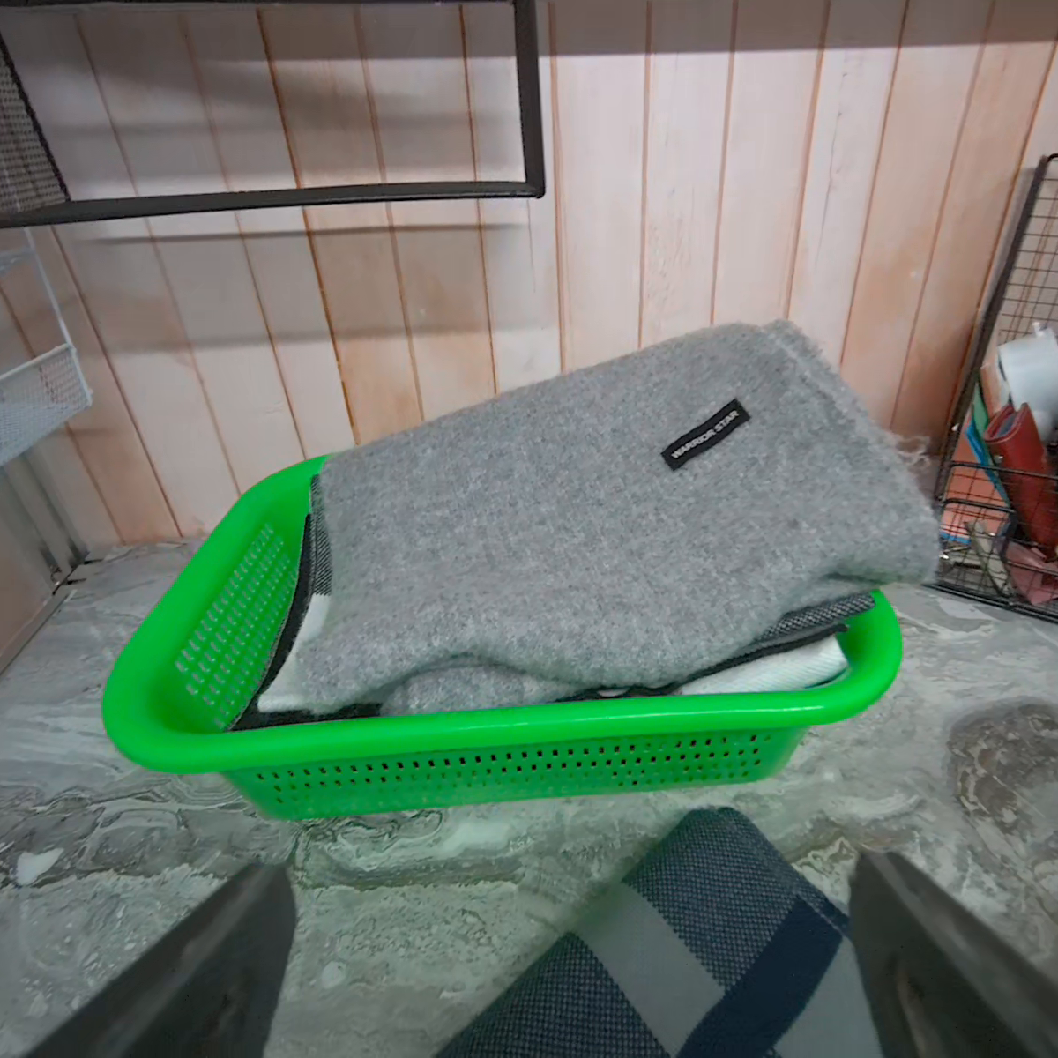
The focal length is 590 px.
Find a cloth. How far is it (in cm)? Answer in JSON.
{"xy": [565, 538], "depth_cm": 30.6}
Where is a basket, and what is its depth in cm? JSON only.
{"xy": [195, 659], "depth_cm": 30.8}
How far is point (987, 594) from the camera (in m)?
0.420
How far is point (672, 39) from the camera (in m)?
0.446
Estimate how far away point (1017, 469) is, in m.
0.428
